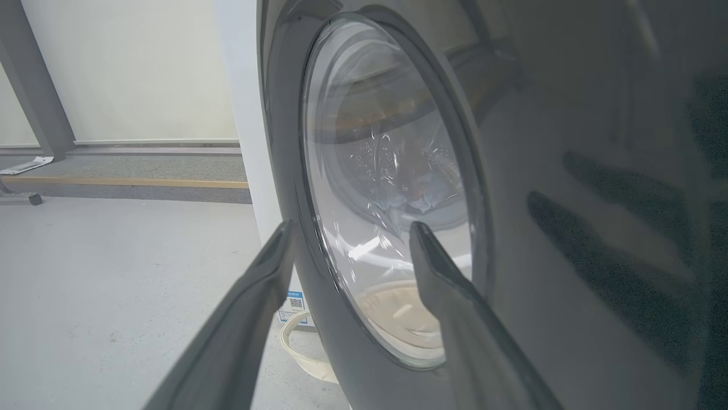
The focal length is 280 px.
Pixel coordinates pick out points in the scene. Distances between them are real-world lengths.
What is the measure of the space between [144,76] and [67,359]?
1276 mm

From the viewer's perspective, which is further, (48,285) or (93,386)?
(48,285)

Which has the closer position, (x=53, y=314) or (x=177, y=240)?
(x=53, y=314)

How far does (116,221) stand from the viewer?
1.271 metres

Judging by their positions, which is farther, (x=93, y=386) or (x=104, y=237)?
(x=104, y=237)

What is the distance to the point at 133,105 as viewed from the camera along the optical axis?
4.731 ft

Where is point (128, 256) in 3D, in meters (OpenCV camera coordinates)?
(-0.876, 0.214, 1.032)

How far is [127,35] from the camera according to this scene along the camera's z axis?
49.44 inches

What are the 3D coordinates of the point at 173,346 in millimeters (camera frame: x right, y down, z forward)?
(-470, 369, 690)

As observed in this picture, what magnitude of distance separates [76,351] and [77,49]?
148.8 cm

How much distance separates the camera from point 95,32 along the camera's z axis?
126.5cm

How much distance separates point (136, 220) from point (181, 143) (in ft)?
1.586

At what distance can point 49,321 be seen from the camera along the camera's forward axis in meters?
0.763

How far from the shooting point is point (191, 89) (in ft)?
4.464

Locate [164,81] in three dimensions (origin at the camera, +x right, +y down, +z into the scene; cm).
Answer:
(-97.4, -58.7, 135.4)

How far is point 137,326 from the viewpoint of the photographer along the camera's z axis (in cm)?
74.6

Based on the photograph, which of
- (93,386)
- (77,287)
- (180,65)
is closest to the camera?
(93,386)

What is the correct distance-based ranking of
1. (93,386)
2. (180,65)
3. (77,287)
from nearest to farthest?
(93,386) < (77,287) < (180,65)

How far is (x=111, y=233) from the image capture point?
117.6 centimetres

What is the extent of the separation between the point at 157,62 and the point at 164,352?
1.310 m

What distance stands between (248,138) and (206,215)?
39.32 inches

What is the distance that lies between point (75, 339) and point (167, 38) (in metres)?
1.242

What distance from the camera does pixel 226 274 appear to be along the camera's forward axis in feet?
2.986
